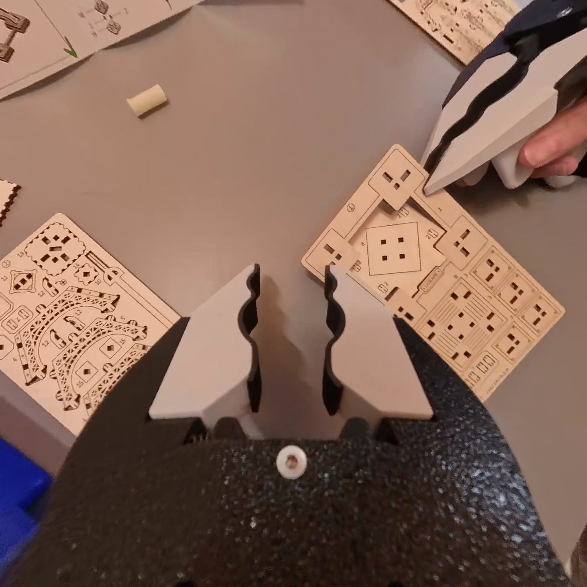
[request] Find the distance between the grey table at (x=254, y=127) and the pale laser-cut plywood sheet at (x=444, y=273).
[reply] Approx. 175 mm.
[request] Find the distance between pixel (x=366, y=121) and pixel (x=263, y=375).
[reply] Approx. 213 mm.
[request] Find the distance between pixel (x=197, y=19) and pixel (x=1, y=523).
[reply] Approx. 337 mm.
